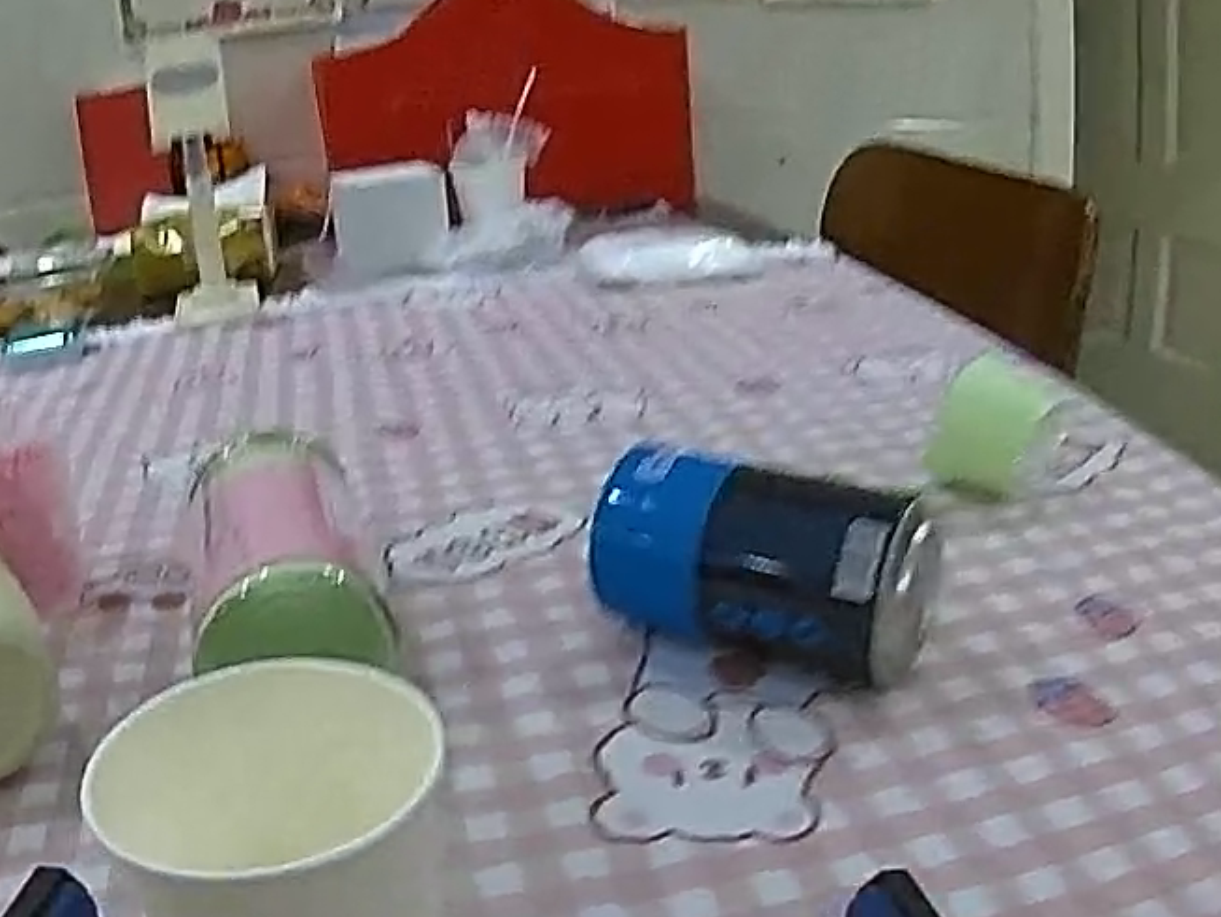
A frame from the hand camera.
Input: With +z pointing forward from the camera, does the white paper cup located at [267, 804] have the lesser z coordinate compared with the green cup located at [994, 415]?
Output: yes
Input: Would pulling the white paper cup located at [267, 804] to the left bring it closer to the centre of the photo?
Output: no
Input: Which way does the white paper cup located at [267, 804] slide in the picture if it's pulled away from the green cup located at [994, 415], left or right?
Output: left
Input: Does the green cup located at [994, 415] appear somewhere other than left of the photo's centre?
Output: yes
